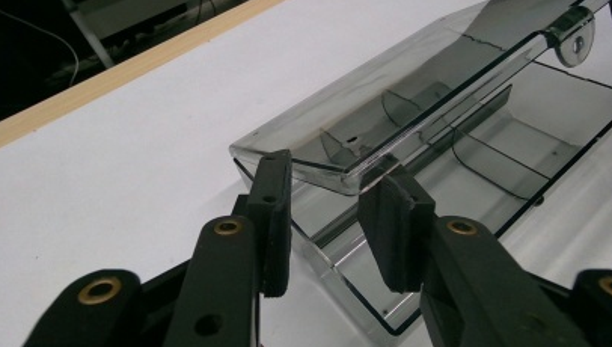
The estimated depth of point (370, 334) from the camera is six inches.
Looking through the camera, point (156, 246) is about eight inches away.
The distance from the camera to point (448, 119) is five inches.
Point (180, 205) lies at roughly nine inches from the camera.
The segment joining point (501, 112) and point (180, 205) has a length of nine inches.
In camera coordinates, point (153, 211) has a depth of nine inches.
